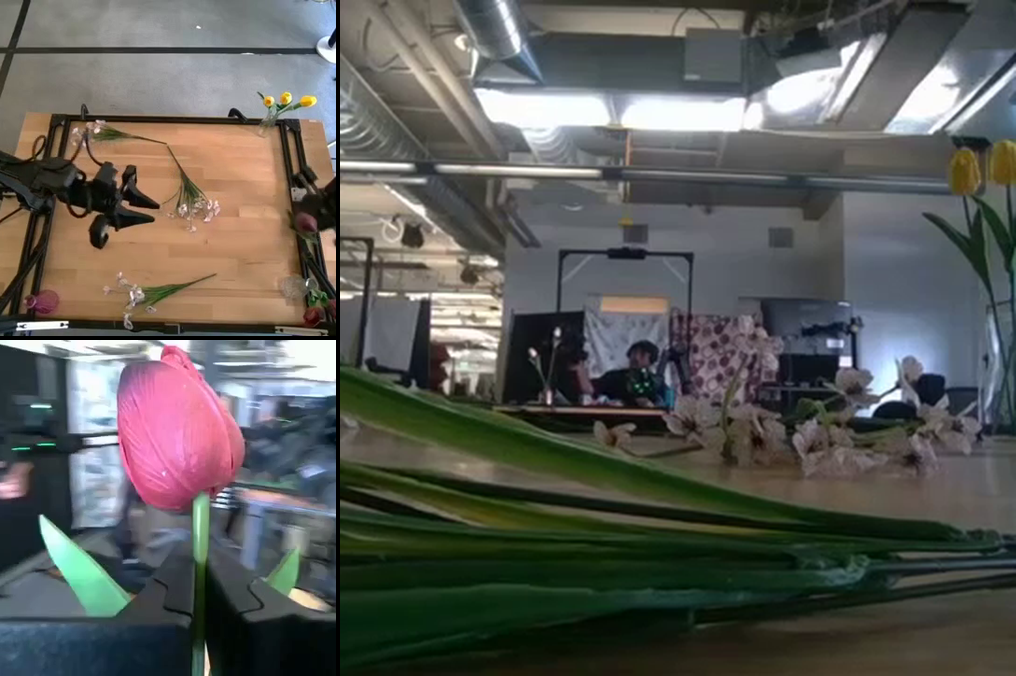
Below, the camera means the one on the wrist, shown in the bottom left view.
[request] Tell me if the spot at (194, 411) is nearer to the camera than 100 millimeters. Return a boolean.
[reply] true
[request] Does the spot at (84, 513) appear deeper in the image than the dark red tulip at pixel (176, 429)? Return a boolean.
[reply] true
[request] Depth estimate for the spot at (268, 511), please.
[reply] Looks like 215.3 centimeters.
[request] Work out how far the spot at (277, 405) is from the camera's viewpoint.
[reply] 312.4 centimeters.
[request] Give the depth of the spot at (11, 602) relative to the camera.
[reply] It's roughly 217.3 centimeters from the lens.
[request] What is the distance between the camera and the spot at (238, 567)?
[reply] Around 8.2 centimeters.
